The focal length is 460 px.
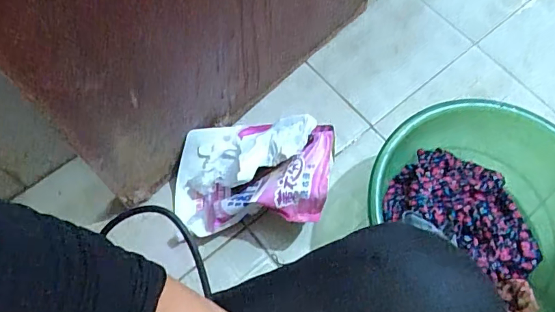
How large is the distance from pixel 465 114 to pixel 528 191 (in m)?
0.202

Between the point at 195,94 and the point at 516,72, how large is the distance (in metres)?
0.667

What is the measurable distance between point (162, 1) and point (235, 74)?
34.1 cm

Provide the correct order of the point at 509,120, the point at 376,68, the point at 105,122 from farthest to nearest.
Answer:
the point at 376,68
the point at 509,120
the point at 105,122

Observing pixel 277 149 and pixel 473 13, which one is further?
pixel 473 13

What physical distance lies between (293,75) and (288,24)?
0.119m

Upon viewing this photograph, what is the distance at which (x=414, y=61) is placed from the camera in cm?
91.5

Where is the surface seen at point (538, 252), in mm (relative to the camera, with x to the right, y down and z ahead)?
(428, 158, 757)

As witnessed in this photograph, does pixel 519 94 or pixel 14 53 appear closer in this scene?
pixel 14 53

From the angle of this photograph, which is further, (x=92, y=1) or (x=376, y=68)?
(x=376, y=68)

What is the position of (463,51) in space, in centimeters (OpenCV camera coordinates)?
(37.3, -20.9, 92.6)

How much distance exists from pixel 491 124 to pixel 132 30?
1.894ft

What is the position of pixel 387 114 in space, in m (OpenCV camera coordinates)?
(0.210, -0.079, 0.883)

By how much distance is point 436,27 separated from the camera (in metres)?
0.940

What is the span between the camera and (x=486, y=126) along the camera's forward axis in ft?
2.458

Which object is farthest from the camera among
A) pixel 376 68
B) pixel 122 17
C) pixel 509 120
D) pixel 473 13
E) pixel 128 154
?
pixel 473 13

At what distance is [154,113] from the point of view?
0.631m

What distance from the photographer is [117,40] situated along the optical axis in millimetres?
435

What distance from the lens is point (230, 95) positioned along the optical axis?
0.775m

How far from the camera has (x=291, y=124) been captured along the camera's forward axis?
777 millimetres

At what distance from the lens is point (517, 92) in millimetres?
929

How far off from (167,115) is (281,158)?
0.193 metres

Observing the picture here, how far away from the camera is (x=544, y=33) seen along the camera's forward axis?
955 millimetres
